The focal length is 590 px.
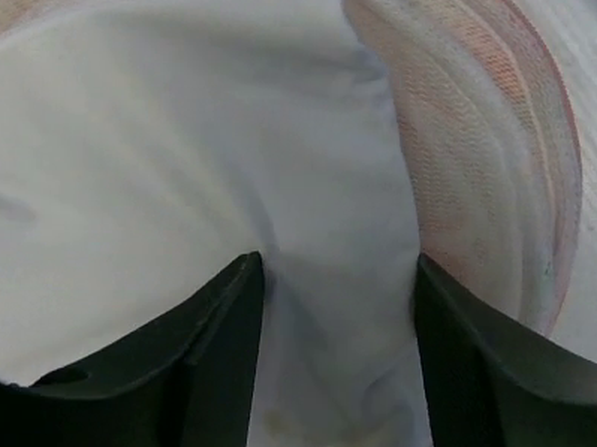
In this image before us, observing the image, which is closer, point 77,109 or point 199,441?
point 199,441

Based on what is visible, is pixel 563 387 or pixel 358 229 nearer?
pixel 563 387

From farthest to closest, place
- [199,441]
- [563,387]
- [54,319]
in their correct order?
[54,319] > [199,441] > [563,387]

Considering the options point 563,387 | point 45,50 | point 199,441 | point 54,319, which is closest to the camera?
point 563,387

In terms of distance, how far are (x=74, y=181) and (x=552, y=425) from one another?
0.124 meters

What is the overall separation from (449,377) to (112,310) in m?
0.090

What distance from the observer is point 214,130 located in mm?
137

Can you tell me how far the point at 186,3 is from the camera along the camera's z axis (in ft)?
0.418

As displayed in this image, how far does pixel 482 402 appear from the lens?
78 millimetres

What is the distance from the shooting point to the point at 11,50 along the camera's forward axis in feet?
0.447

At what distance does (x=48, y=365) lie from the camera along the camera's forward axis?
159 millimetres

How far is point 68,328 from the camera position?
0.511 feet

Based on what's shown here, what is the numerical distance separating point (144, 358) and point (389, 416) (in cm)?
8.3

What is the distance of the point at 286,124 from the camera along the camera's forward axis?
5.42 inches

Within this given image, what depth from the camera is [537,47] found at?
0.463 ft

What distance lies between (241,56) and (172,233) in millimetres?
46

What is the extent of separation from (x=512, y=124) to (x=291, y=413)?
90 mm

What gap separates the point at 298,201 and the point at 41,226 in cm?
6.4

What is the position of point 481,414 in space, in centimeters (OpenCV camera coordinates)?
(2.4, 2.5, 7.8)

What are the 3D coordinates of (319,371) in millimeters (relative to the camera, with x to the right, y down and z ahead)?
(5, 36, 147)

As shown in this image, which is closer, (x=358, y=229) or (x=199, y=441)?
(x=199, y=441)

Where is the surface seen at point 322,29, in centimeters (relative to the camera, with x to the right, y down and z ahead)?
(0.5, -4.4, 12.9)

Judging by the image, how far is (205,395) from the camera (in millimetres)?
92
